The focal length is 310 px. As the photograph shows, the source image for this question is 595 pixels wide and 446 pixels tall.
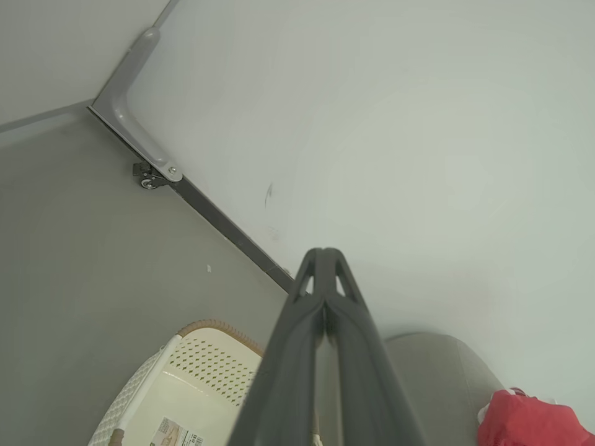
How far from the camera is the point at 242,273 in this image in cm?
72.3

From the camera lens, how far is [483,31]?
417 millimetres

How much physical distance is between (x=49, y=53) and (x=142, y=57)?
0.544 ft

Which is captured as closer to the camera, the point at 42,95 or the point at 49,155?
the point at 42,95

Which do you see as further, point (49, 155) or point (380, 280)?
point (380, 280)

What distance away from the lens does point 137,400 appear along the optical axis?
1.126 feet

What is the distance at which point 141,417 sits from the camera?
444 mm

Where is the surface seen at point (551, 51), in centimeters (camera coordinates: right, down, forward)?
(39.1, -26.6, 40.8)

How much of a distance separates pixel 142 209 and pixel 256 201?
0.220m

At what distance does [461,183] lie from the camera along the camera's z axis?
1.821 ft

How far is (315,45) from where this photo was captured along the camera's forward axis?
48.1 cm

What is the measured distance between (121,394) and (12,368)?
12.6 centimetres

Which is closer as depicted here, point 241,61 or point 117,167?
point 241,61

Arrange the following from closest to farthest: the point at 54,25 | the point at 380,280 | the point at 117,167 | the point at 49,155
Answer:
the point at 54,25, the point at 49,155, the point at 117,167, the point at 380,280

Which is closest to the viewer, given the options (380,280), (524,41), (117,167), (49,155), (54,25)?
(54,25)

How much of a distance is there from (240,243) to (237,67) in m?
0.387

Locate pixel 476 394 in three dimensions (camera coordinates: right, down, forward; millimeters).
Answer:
(363, 350, 579)

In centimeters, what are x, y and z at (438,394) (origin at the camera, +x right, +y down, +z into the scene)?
(29.0, 35.5, 59.9)

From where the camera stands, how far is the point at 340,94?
1.690ft

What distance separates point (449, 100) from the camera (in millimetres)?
481

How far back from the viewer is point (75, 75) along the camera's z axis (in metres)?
0.443

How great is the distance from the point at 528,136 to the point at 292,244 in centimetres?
52.2

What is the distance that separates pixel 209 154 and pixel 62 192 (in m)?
0.249
